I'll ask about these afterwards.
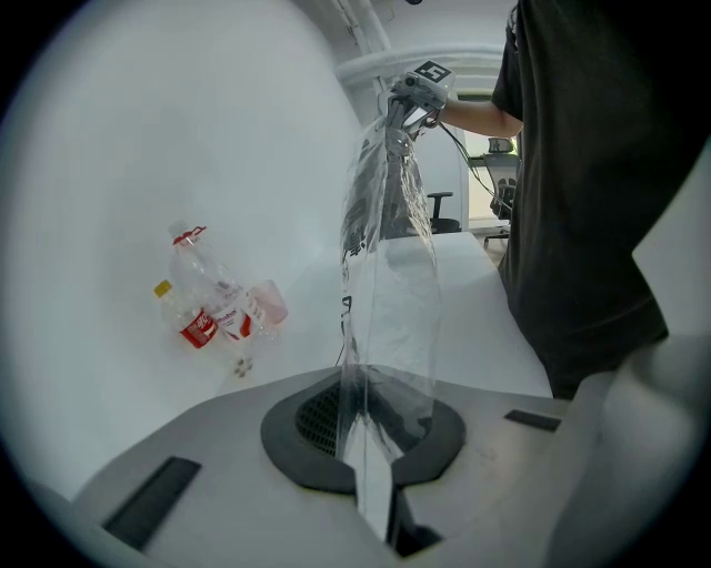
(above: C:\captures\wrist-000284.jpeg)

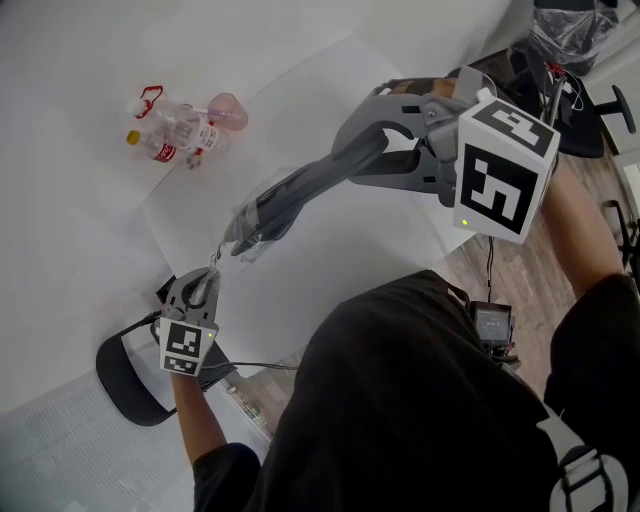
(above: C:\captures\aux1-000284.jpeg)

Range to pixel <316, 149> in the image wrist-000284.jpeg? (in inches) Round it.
27
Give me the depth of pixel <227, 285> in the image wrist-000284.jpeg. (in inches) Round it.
12
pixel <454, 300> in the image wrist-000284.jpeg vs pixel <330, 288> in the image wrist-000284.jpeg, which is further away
pixel <330, 288> in the image wrist-000284.jpeg
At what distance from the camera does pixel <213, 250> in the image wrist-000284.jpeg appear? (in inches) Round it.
11
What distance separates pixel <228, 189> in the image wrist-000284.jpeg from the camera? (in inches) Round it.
12
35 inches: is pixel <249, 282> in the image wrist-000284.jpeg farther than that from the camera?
No
